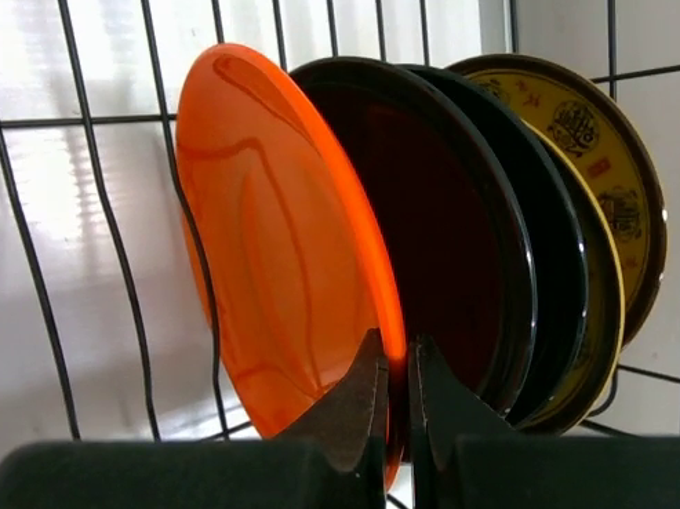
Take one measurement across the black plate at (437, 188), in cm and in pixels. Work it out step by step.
True size ≈ 11.0 cm
Edge pixels: (369, 59), (518, 391)
Size in the image = √((518 - 369)² + (391 - 59)²) = 364 px
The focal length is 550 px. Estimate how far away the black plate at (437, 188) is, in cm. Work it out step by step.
Distance from the camera = focal length · true size / size in the image = 550 · 11.0 / 364 = 16.6 cm
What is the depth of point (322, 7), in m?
0.251
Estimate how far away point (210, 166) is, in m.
0.193
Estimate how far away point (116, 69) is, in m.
0.202
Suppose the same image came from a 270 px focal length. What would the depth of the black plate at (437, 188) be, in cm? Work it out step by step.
Distance from the camera = focal length · true size / size in the image = 270 · 11.0 / 364 = 8.2 cm
